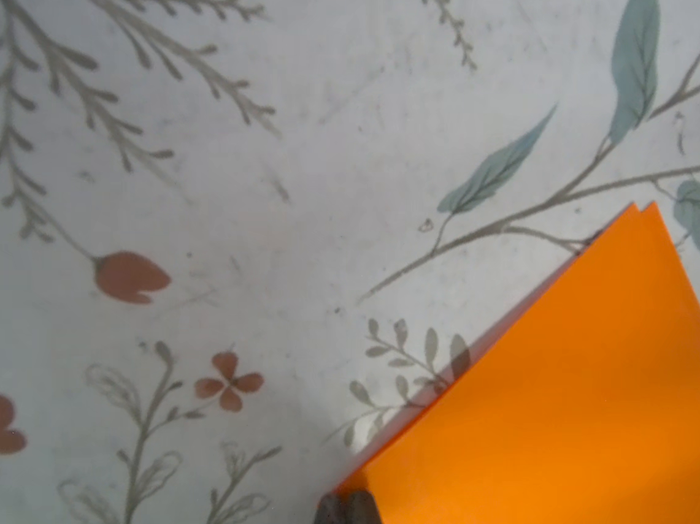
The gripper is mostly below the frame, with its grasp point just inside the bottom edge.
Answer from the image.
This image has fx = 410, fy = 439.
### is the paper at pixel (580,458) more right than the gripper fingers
Yes.

